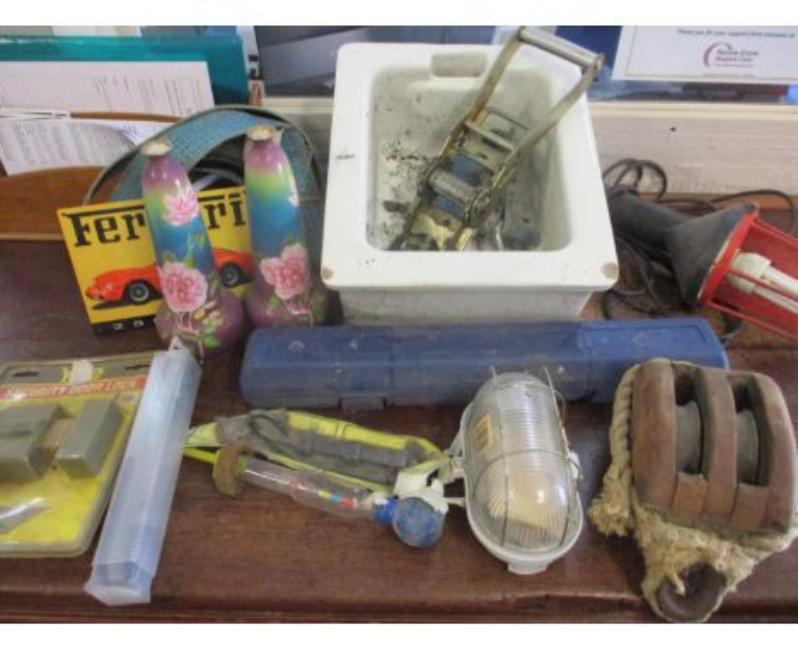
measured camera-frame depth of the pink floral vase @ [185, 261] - 37 inches.
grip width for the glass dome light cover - 4 inches.
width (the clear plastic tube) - 2 inches.
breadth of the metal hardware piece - 3 inches.
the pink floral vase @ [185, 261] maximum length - 9 inches.
